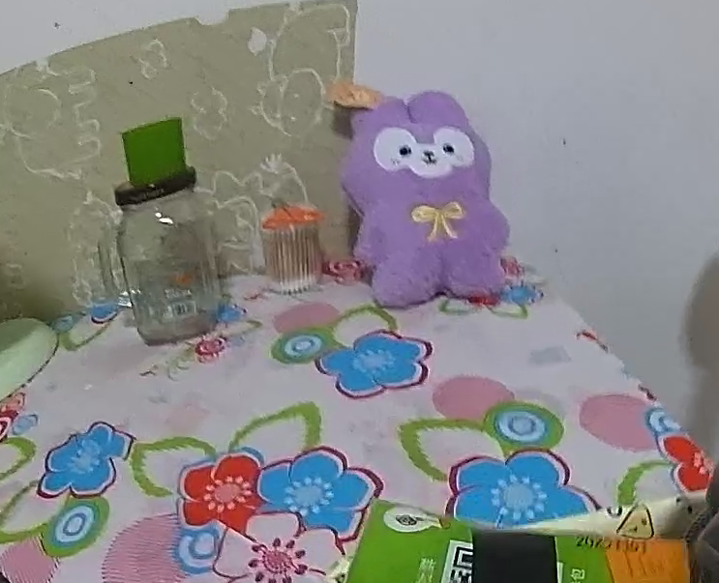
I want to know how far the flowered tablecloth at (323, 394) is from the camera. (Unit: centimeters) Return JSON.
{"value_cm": 39.8}
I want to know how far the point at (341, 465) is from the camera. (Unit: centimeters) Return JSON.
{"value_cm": 32.7}
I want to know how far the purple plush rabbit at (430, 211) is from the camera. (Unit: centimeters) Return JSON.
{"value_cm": 50.7}
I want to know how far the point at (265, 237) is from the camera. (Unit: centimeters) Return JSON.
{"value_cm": 55.7}
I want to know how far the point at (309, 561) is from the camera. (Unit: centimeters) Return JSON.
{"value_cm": 26.4}
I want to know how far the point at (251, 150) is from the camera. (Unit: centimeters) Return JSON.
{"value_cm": 60.0}
